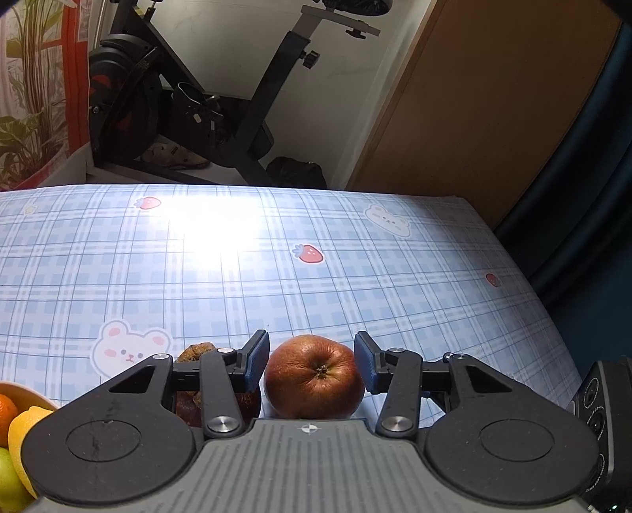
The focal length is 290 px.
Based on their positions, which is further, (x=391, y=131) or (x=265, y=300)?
(x=391, y=131)

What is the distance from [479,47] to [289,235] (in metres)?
0.412

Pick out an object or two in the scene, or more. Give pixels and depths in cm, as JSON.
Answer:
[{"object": "red apple", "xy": [313, 382], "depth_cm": 15.8}]

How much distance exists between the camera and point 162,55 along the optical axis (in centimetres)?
63.7

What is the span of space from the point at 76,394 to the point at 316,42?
1.122 metres

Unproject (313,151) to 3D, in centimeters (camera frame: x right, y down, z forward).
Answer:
(0.5, -47.0, 115.9)

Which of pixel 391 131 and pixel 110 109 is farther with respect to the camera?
pixel 110 109

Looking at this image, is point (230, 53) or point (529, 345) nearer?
point (529, 345)

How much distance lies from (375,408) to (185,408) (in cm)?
14.5

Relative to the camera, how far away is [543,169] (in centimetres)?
41.6

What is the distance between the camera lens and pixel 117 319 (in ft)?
0.633

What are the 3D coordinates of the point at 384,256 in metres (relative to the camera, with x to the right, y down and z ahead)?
(0.080, -0.011, 0.324)

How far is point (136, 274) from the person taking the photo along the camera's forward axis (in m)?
0.223

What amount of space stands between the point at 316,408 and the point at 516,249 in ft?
1.882

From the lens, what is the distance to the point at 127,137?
832mm

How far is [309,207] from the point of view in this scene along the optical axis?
344 millimetres

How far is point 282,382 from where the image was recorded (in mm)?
161

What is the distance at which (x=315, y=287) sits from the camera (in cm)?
27.0
